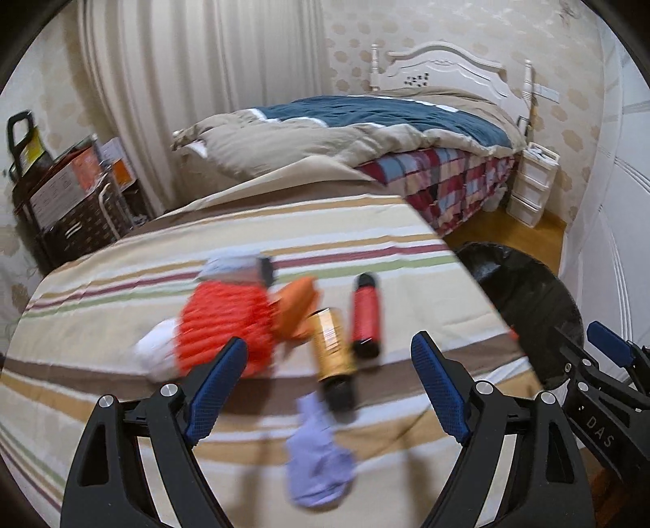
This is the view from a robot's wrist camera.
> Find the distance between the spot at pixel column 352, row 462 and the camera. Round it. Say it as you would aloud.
Ten centimetres.
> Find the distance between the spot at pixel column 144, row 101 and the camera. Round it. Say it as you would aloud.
One hundred five centimetres.
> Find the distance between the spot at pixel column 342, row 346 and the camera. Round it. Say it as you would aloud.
Sixteen centimetres.
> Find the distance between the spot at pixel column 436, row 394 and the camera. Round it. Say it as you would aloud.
Eight centimetres.
